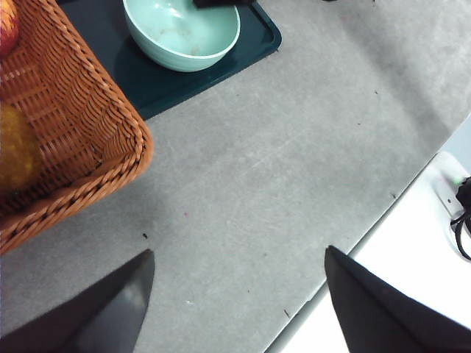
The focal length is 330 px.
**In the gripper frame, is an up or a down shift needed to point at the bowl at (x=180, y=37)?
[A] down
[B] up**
[B] up

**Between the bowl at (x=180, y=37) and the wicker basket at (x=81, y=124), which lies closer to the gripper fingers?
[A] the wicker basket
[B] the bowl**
[A] the wicker basket

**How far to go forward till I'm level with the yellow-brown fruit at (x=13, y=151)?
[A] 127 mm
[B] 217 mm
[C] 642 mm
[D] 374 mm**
[A] 127 mm

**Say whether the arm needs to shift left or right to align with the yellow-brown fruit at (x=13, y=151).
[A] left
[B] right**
[A] left

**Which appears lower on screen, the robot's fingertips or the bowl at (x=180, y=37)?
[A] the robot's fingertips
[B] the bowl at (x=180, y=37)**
[A] the robot's fingertips

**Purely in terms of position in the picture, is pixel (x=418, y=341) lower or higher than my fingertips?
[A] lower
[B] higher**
[A] lower

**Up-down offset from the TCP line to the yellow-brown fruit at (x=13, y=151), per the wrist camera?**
up 4 mm

